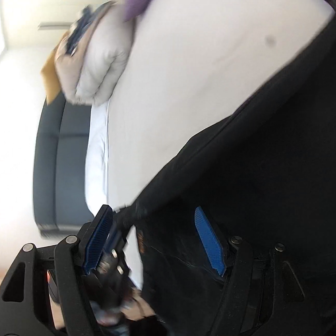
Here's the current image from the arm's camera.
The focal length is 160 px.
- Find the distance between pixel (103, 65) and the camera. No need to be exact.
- 654 millimeters.
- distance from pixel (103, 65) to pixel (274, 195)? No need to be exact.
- 871 millimeters.
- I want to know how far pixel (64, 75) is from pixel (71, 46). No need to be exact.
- 186 millimeters.
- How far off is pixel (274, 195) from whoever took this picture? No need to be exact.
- 114 millimeters.
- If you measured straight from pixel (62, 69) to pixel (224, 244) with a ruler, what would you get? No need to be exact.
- 999 millimeters.
